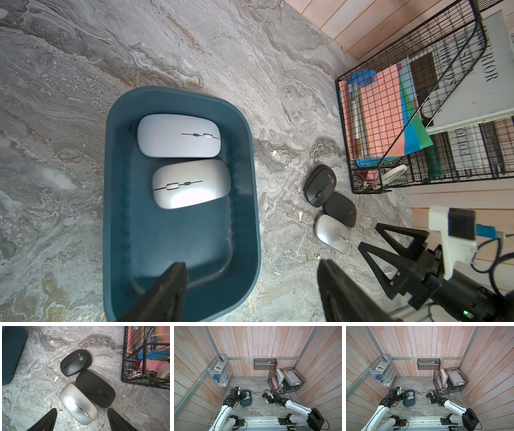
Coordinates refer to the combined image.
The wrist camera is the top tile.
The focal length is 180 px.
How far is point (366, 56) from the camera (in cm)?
61.9
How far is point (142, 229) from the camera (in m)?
0.23
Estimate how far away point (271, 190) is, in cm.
34.3
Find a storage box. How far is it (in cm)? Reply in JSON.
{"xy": [241, 172], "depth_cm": 27.2}
